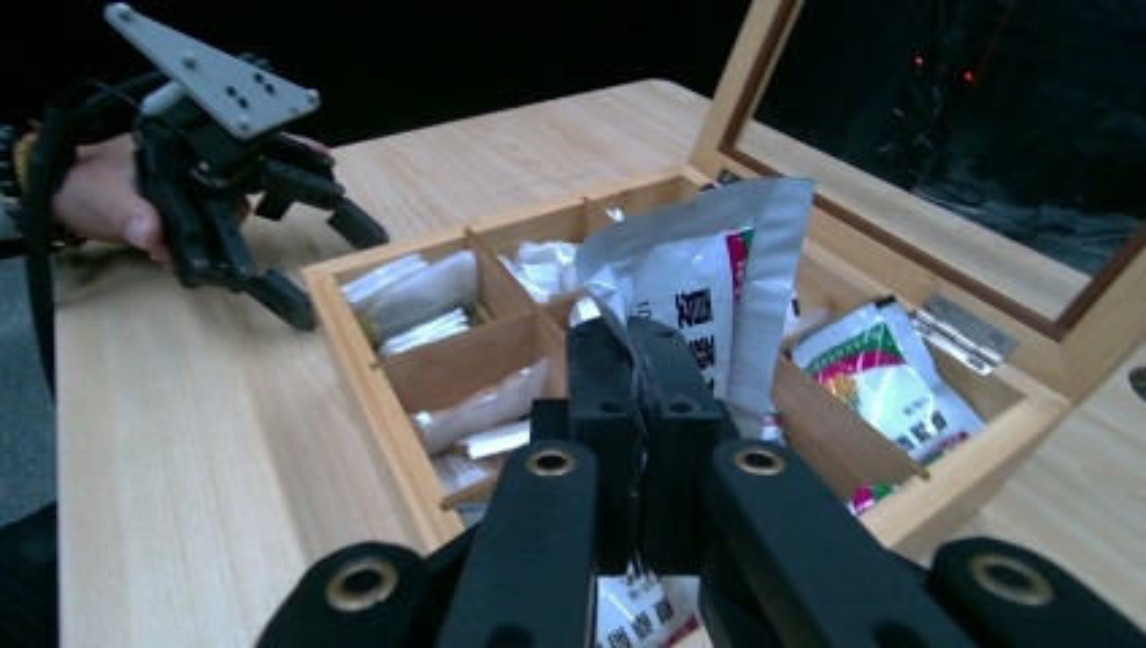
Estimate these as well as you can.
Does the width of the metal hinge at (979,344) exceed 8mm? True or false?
true
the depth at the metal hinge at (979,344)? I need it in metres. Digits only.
0.243
